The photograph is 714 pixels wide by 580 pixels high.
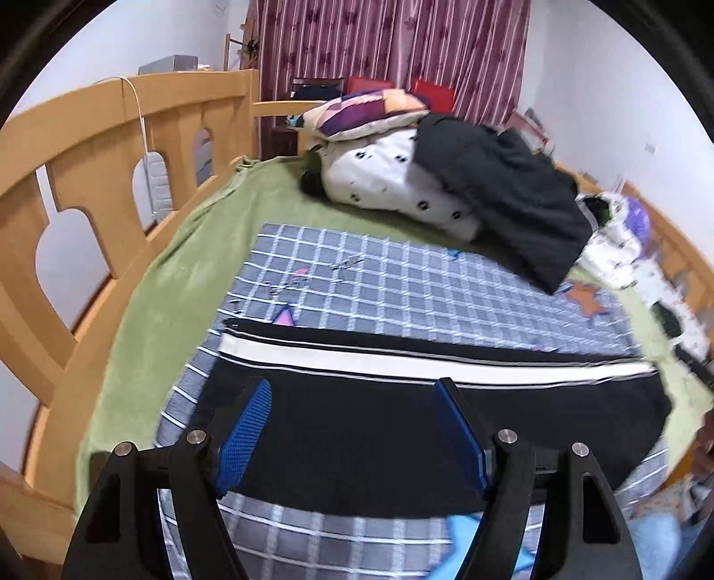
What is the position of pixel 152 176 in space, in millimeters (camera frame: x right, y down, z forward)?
(-429, -285, 423)

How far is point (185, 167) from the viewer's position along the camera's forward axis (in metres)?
0.495

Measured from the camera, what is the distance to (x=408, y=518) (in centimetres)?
22.3

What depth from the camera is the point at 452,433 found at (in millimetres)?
86

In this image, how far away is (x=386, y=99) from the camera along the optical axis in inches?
21.98

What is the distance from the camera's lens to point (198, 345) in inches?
13.60

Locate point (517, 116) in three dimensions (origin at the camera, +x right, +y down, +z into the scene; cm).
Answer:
(143.4, -167.4, 161.2)

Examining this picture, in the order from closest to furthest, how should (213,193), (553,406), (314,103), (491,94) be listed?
1. (553,406)
2. (213,193)
3. (314,103)
4. (491,94)

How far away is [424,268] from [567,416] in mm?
383

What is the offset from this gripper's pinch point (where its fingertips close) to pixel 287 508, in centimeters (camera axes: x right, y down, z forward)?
(-6.6, 16.8, 8.9)

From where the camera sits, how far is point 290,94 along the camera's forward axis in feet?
5.330

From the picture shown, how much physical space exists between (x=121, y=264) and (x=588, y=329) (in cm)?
98.4

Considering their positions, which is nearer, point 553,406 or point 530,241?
point 553,406

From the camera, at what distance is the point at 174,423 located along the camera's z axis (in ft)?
0.830

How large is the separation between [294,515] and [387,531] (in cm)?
9.6

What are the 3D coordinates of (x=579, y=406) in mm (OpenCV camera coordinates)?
(374, 160, 314)

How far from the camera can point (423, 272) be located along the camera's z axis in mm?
518

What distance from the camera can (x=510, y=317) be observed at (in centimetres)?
46.7

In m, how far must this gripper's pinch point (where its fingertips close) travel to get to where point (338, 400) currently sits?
0.197

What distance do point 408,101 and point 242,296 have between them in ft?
2.081

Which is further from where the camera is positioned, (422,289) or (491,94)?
(491,94)

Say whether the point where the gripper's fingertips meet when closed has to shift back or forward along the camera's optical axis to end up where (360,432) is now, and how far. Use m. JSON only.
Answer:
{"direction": "forward", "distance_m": 0.161}

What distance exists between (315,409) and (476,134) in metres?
0.692

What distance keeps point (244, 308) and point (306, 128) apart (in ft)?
1.880

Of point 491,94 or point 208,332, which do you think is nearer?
point 208,332

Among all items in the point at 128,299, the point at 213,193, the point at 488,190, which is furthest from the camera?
the point at 213,193

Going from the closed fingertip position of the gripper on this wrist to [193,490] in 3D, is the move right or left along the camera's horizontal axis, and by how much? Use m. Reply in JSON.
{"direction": "left", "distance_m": 0.039}
